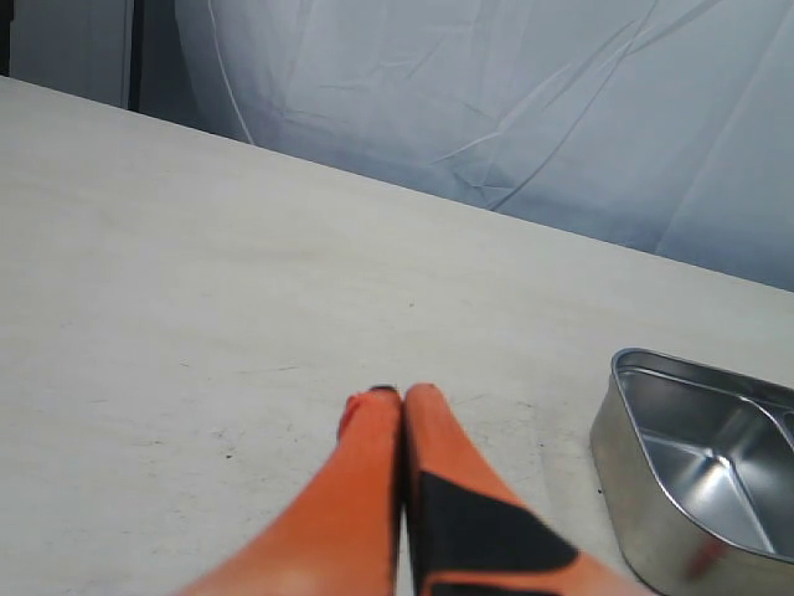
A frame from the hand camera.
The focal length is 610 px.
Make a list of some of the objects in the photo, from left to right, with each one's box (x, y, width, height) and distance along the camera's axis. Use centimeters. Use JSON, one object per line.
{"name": "translucent plastic sheet", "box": [176, 0, 618, 289], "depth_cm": 71.6}
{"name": "silver metal container", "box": [591, 349, 203, 247], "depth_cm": 42.5}

